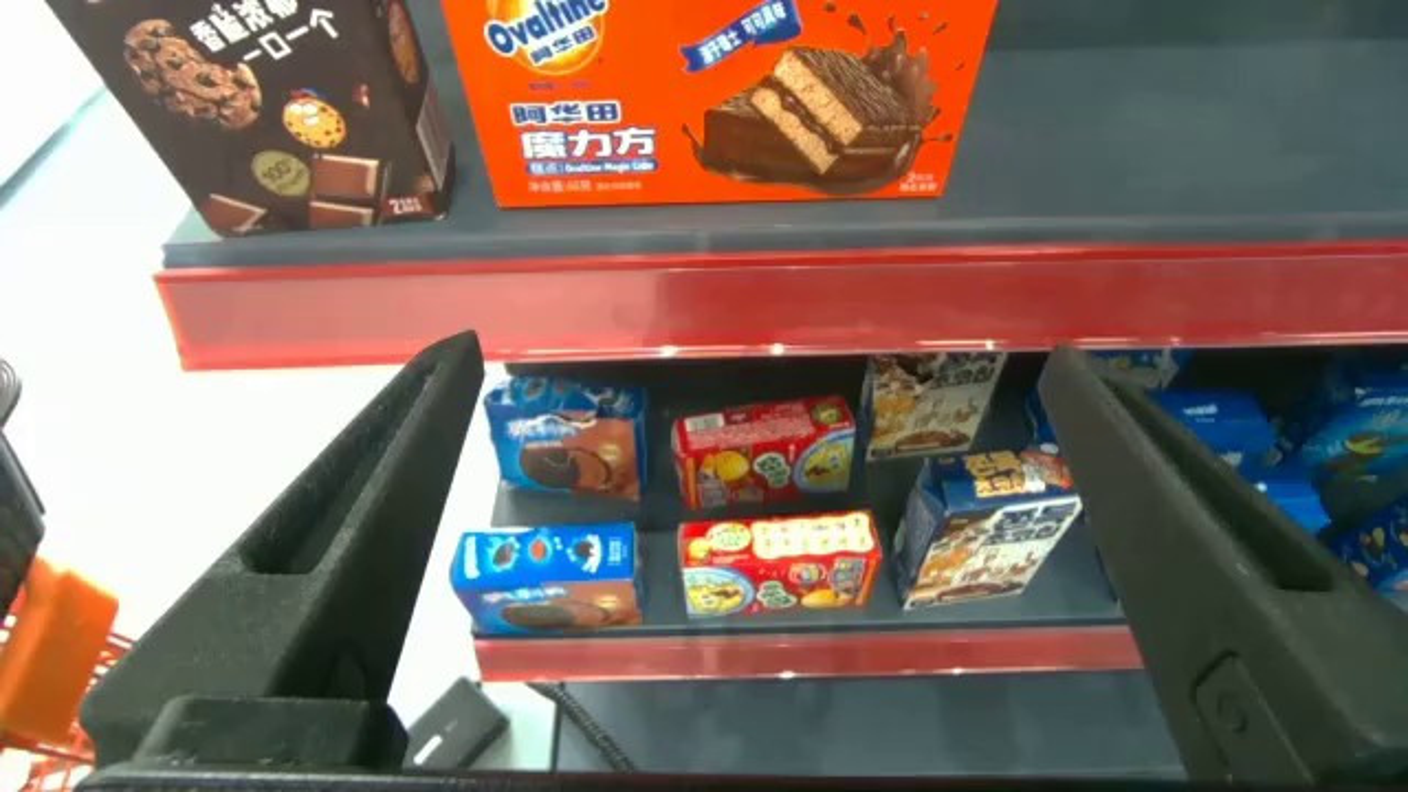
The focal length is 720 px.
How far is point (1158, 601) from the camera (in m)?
0.093
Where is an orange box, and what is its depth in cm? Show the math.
Pixel: (705, 100)
Endpoints: (474, 104), (969, 104)
Size in the image = 969 - 474 = 495 px
Physical size: about 14.4 cm
Depth = focal length * physical size / size in the image = 720 * 14.4 / 495 = 20.9 cm
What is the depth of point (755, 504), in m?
0.574
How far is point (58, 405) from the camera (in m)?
1.198
